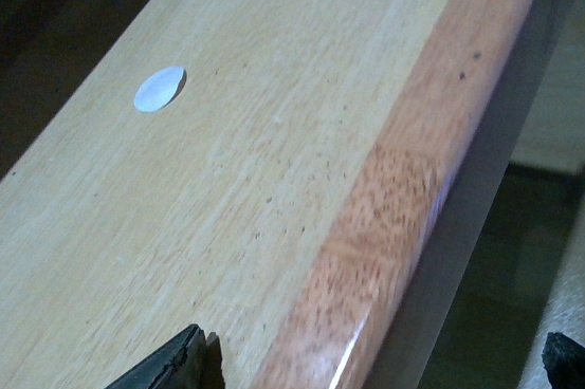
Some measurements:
**What's the planar correction from the current tool axis to the white round sticker at x=160, y=89?**
Left by 7.8 centimeters, up by 4.5 centimeters.

**What is the forward (approach-axis) distance from the jaw tips to the white round sticker at x=160, y=89?**
9.6 centimeters.

